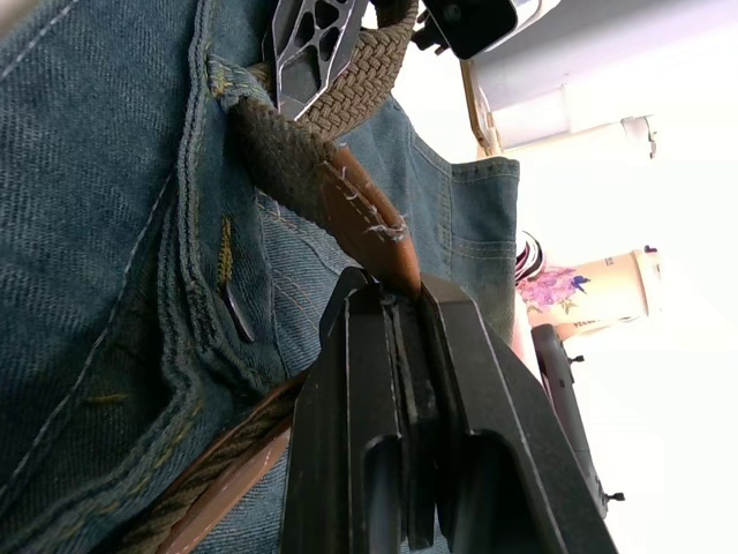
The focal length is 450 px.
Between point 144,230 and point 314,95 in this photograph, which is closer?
point 144,230

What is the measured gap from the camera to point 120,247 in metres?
0.087

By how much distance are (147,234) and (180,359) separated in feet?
0.086

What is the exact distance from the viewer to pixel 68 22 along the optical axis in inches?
3.36

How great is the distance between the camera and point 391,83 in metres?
0.167

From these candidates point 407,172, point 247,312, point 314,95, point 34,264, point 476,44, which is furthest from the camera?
point 407,172

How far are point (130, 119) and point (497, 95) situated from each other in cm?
77.0

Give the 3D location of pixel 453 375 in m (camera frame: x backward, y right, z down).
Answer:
(-0.061, 0.011, 0.014)

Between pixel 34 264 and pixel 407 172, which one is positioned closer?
pixel 34 264

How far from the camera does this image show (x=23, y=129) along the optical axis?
75mm

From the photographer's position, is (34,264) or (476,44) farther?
(476,44)

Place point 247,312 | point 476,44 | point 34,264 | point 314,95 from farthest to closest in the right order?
point 476,44, point 314,95, point 247,312, point 34,264

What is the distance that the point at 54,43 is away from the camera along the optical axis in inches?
3.23

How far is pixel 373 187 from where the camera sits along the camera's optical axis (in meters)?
0.076

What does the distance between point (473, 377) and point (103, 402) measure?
63 millimetres

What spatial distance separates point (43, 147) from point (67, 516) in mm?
60

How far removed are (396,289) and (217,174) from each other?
5.4cm

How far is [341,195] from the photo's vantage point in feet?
0.259

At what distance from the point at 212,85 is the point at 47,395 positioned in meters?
0.075

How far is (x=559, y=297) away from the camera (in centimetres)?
60.2

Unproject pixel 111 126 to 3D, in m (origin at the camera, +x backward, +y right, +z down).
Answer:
(-0.090, -0.052, -0.029)

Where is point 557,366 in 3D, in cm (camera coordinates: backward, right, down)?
(-53.6, 22.1, 11.3)

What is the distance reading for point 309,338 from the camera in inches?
5.25
